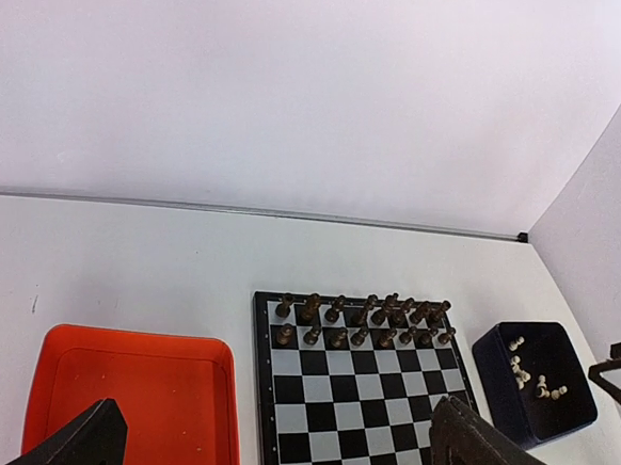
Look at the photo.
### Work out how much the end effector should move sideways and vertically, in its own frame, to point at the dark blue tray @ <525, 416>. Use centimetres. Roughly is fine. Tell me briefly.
It's 31 cm to the right and 26 cm down.

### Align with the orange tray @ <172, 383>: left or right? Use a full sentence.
From the hand's current position, the orange tray @ <172, 383> is to the left.

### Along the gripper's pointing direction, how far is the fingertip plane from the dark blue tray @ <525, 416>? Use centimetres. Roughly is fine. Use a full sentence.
Projected onto the approach axis, the distance from the fingertips to the dark blue tray @ <525, 416> comes to 15 cm.

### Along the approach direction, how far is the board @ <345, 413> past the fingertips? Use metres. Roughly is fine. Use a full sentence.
The forward offset of the board @ <345, 413> from the gripper's fingertips along the gripper's pointing direction is 0.18 m.

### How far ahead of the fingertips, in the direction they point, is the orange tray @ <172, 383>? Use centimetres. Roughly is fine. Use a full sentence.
In the gripper's forward direction, the gap from the tips to the orange tray @ <172, 383> measures 19 cm.

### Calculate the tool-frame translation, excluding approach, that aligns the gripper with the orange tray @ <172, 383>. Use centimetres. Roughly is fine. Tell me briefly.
Go 11 cm to the left and 19 cm down.

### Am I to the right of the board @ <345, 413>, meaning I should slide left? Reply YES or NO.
NO.

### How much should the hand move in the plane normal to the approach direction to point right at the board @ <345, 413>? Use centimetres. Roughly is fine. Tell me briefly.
You'd move 7 cm to the right and 23 cm down.

